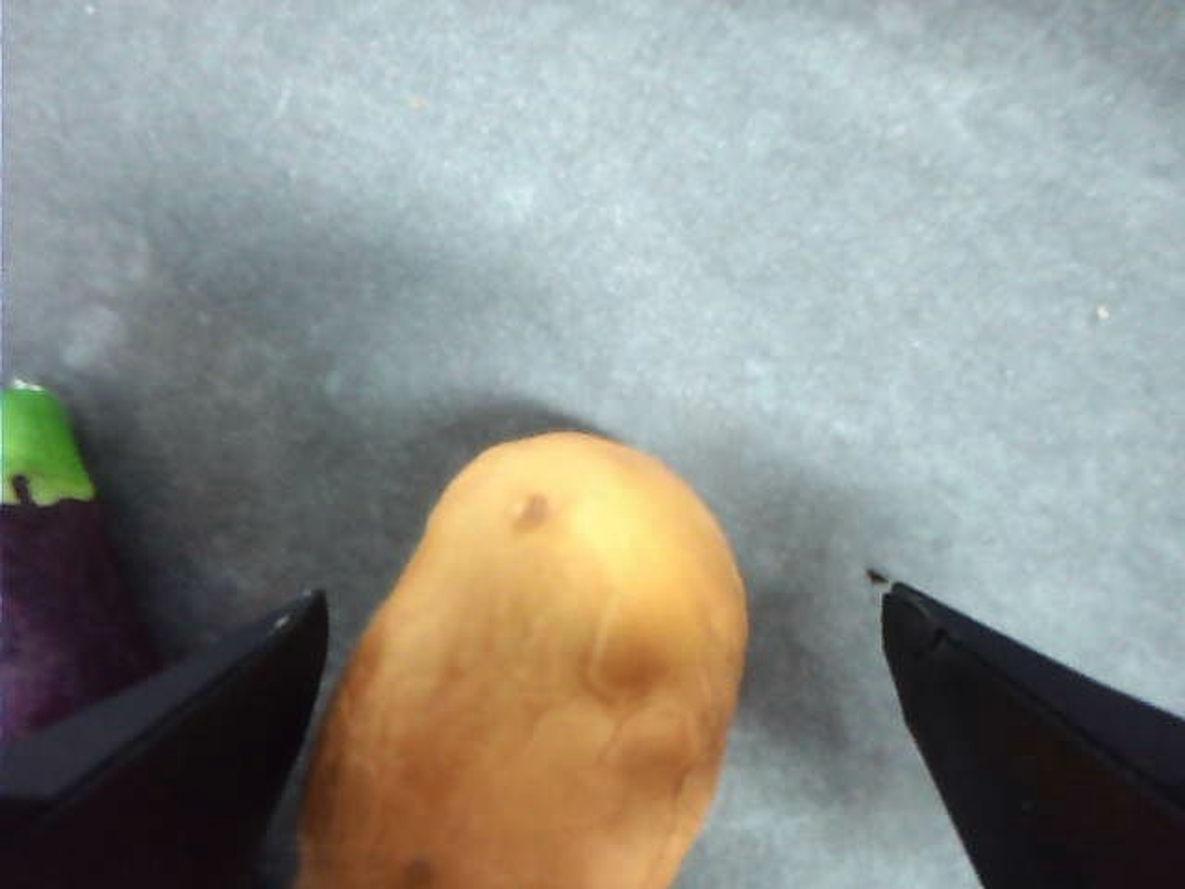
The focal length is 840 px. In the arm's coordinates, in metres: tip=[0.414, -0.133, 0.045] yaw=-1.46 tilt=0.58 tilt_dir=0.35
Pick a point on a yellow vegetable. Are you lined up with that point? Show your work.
Yellow vegetable: at (528, 721)
Spot straight below the gripper: (606, 615)
Gap right in the image: about -0.008 m
Gap up in the image: about -0.014 m
Image right, in the arm's axes = (cos(yaw), sin(yaw)) = (cos(-1.46), sin(-1.46)) = (0.111, -0.994)
Image up, in the arm's axes = (-sin(yaw), cos(yaw)) = (0.994, 0.111)
Move = gap right * image right + gap up * image up = -0.008 * (0.111, -0.994) + (-0.014) * (0.994, 0.111) = (-0.015, 0.006) m
Goal = tip + move = (0.414, -0.133) + (-0.015, 0.006) = (0.399, -0.127) m
Length of the move = sqrt((-0.015)^2 + 0.006^2) = 0.016 m
Lined up (within 0.02 m)? 0.016 < 0.02, so yes
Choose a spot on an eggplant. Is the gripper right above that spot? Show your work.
Eggplant: at (76, 643)
Spot straight below the gripper: (606, 615)
Gap right in the image: about -0.099 m
Gap up in the image: about -0.004 m
Image right, in the arm's axes = (cos(yaw), sin(yaw)) = (cos(-1.46), sin(-1.46)) = (0.111, -0.994)
Image up, in the arm's axes = (-sin(yaw), cos(yaw)) = (0.994, 0.111)
Move = gap right * image right + gap up * image up = -0.099 * (0.111, -0.994) + (-0.004) * (0.994, 0.111) = (-0.015, 0.098) m
Goal = tip + move = (0.414, -0.133) + (-0.015, 0.098) = (0.399, -0.035) m
Length of the move = sqrt((-0.015)^2 + 0.098^2) = 0.099 m
Lined up (within 0.02 m)? 0.099 >= 0.02, so no
